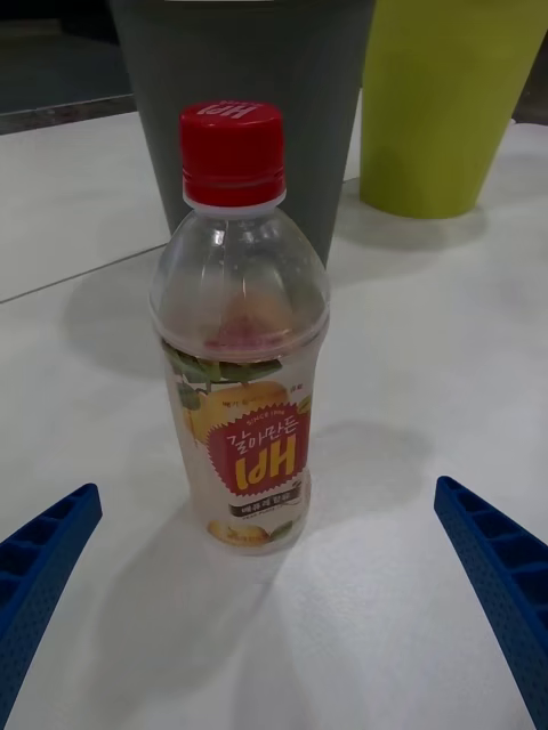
What's the minimum gripper opening that fits around the bottle at (240, 315)?
A. 1.2 inches
B. 4.9 inches
C. 9.8 inches
D. 2.4 inches
D
Camera-wise, the gray bin at (314, 64) or the bottle at (240, 315), which is closer?
A. the bottle
B. the gray bin
A
